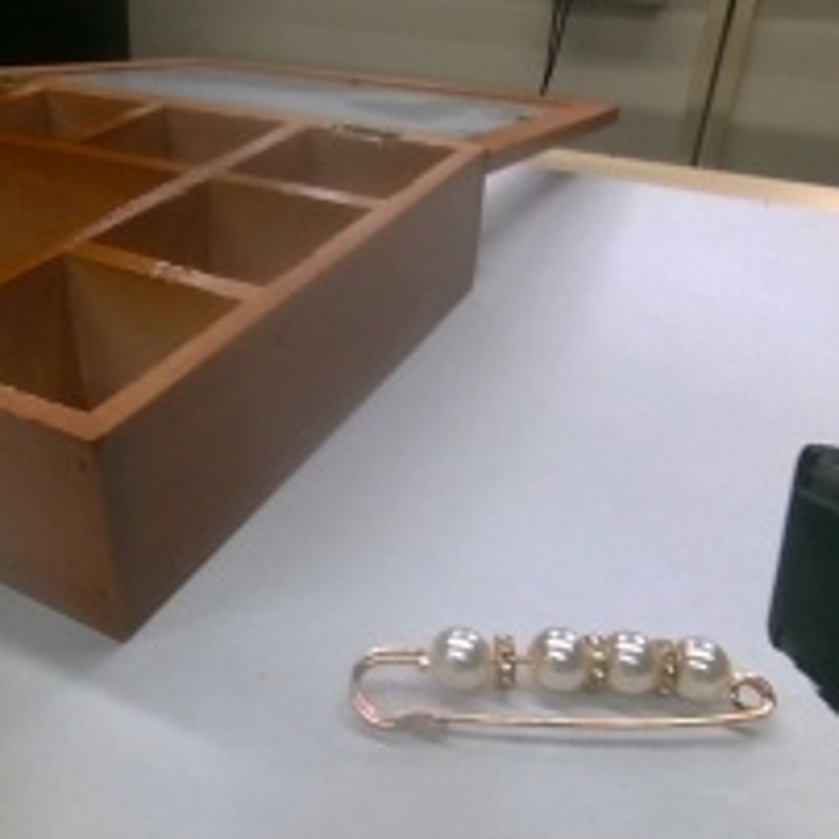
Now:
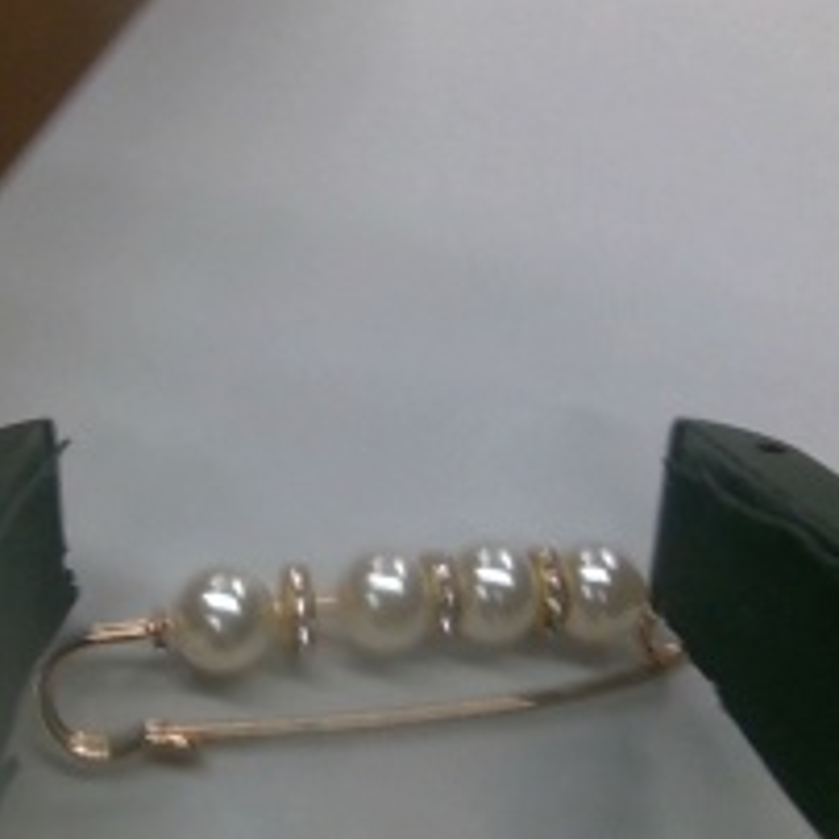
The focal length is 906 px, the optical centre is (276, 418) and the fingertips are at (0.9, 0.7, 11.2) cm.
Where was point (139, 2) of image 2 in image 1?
[404, 356]
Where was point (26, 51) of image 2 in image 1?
[347, 372]
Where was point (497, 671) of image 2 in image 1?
[632, 716]
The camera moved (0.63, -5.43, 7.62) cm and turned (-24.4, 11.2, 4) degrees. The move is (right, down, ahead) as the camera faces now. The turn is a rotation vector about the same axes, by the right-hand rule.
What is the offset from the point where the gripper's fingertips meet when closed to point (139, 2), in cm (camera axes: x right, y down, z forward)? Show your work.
In image 1: (404, 356)
Lens distortion: small
Without the rotation = (404, 356) rotated by (24.4, -11.2, -4) degrees = (208, -72)
Disparity in y = -72 − 2 = -74 px
Pixels from centre = -72 − 418 = -490 px
Depth = (focal length × move down − pixels from centre × move ahead) / disparity = (906 × (-5.43) − (-490) × 7.62) / (-74) = (-4919.58 − (-3733.8)) / (-74) = -1185.78 / (-74) = 16.0 cm
Right of the camera = (x − centre x) × depth / focal length = (139 − 276) × 16.0 / 906 = -2.4 cm
Down from the camera = (y − centre y) × depth / focal length = (2 − 418) × 16.0 / 906 = -7.3 cm
Offset = (right, down, depth) − fingertips = (-2.4, -7.3, 16.0) − (0.9, 0.7, 11.2) = (-3.3, -8.0, 4.8) cm
Between the fingers? no
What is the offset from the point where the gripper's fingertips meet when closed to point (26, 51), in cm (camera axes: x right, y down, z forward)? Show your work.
In image 1: (347, 372)
Lens distortion: small
Without the rotation = (347, 372) rotated by (24.4, -11.2, -4) degrees = (145, -51)
Disparity in x = 145 − 26 = 119 px
Pixels from centre = 145 − 276 = -131 px
Depth = (focal length × move right − pixels from centre × move ahead) / disparity = (906 × 0.63 − (-131) × 7.62) / 119 = (570.78 − (-998.22)) / 119 = 1569 / 119 = 13.2 cm
Right of the camera = (x − centre x) × depth / focal length = (26 − 276) × 13.2 / 906 = -3.6 cm
Down from the camera = (y − centre y) × depth / focal length = (51 − 418) × 13.2 / 906 = -5.3 cm
Offset = (right, down, depth) − fingertips = (-3.6, -5.3, 13.2) − (0.9, 0.7, 11.2) = (-4.5, -6.0, 2.0) cm
Between the fingers? no
